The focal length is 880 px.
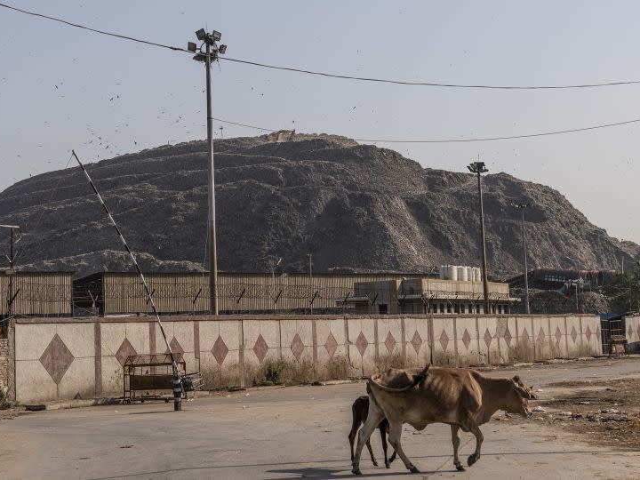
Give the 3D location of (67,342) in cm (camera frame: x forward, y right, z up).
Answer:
(3207, -931, -378)

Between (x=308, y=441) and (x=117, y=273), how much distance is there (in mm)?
50414

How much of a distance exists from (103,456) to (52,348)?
16091 mm

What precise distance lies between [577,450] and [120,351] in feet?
71.1

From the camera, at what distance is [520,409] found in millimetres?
15791

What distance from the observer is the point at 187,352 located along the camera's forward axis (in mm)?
36131

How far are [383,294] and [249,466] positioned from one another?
5274cm

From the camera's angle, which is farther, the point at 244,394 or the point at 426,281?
the point at 426,281

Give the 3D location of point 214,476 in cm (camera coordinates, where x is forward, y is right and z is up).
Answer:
(1357, -164, -368)

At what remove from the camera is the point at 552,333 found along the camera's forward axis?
6441 centimetres

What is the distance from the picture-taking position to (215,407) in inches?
1122

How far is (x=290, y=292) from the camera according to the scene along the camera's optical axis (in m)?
78.1

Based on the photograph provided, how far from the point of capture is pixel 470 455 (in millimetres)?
14538

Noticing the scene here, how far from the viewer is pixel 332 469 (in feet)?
46.8

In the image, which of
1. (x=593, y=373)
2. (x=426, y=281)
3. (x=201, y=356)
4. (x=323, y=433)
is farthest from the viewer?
(x=426, y=281)

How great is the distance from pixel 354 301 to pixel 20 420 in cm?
4442

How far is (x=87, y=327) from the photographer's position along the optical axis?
32866 millimetres

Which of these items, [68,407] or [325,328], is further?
[325,328]

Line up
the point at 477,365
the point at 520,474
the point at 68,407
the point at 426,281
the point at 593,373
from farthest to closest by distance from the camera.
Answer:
the point at 426,281 → the point at 477,365 → the point at 593,373 → the point at 68,407 → the point at 520,474

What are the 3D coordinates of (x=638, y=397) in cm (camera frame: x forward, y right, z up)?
(2850, 1026, -509)

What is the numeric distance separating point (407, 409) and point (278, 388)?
81.6ft

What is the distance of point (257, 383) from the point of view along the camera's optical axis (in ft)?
128
